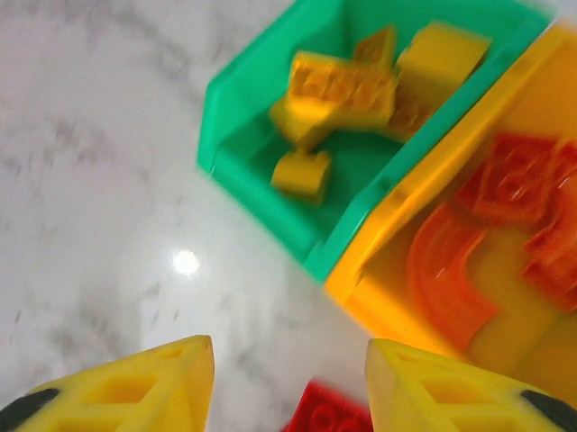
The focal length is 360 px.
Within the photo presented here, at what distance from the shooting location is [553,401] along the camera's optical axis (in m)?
0.061

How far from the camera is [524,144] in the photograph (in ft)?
0.648

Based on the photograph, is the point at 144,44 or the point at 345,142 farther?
the point at 144,44

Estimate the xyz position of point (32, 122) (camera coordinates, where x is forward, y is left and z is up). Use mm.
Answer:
(328, 238, 90)

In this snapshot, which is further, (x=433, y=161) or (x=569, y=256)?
(x=569, y=256)

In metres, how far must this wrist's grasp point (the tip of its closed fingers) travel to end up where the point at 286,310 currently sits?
0.149

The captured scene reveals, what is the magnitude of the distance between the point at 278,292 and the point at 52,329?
17.8cm

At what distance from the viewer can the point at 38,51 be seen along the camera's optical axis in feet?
1.151

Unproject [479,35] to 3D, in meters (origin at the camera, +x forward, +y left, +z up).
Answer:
(0.200, -0.109, 0.104)

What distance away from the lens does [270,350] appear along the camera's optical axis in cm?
23.5

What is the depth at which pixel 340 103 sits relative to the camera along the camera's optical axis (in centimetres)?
21.1

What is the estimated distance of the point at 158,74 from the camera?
0.314 metres

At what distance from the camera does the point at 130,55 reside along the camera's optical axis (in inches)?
12.85

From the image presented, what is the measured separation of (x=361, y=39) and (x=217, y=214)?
169 mm

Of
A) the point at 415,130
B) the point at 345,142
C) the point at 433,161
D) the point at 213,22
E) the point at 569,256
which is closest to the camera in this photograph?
the point at 433,161

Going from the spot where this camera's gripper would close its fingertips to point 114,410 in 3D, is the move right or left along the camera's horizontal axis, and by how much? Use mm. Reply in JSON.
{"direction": "left", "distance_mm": 29}

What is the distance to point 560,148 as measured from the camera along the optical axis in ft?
0.643

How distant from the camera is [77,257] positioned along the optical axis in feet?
0.920

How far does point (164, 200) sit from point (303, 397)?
0.577 feet

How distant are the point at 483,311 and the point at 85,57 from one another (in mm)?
396

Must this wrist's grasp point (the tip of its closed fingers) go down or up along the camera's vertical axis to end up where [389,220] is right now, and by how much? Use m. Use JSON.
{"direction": "up", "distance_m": 0.035}

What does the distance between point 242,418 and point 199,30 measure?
0.317 meters

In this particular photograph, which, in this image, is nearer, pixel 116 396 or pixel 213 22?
pixel 116 396

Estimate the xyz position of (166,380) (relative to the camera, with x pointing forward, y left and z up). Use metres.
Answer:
(0.067, 0.023, -0.031)

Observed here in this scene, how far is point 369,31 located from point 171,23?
188mm

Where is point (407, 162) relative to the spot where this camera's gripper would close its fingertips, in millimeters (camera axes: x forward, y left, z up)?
(76, -56, 63)

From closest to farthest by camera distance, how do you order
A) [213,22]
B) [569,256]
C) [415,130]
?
[569,256] → [415,130] → [213,22]
